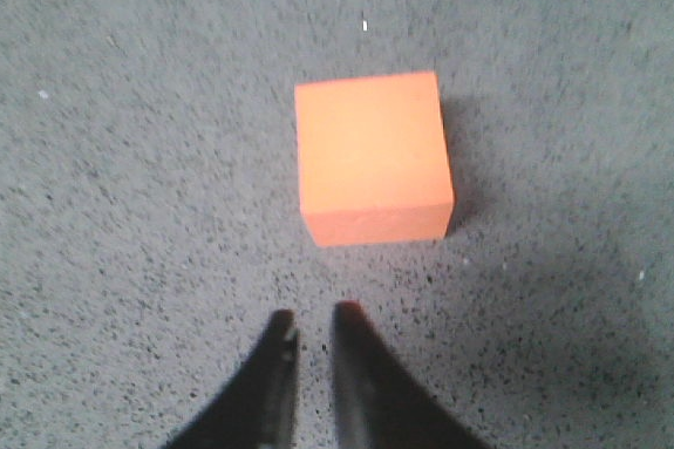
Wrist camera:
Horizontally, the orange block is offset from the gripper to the right.
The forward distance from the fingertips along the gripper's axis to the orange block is 121 mm.
